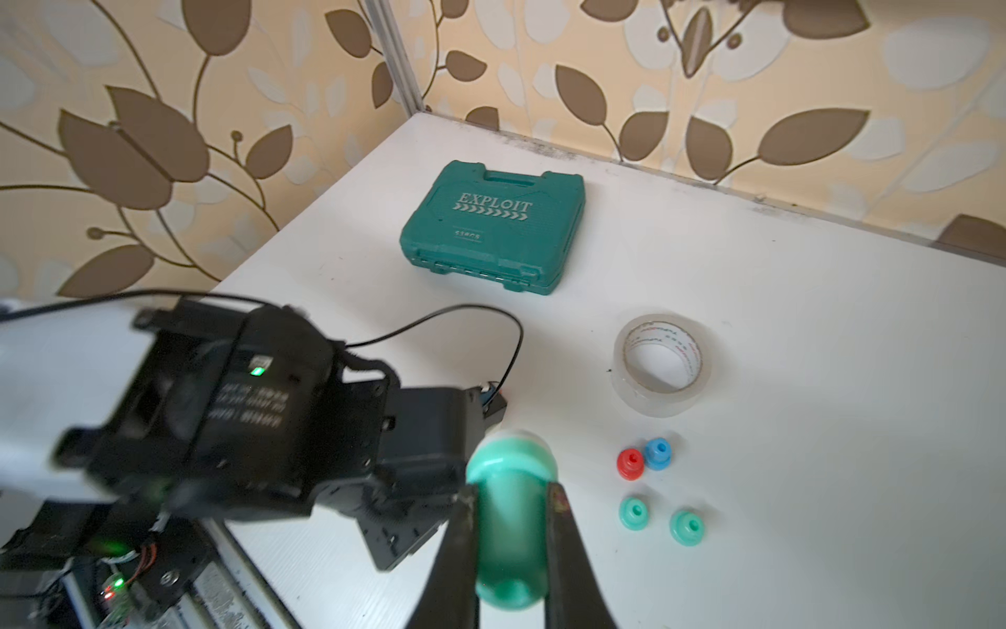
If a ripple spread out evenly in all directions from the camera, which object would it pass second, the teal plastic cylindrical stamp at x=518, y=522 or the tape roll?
the tape roll
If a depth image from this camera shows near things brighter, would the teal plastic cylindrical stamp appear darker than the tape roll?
no
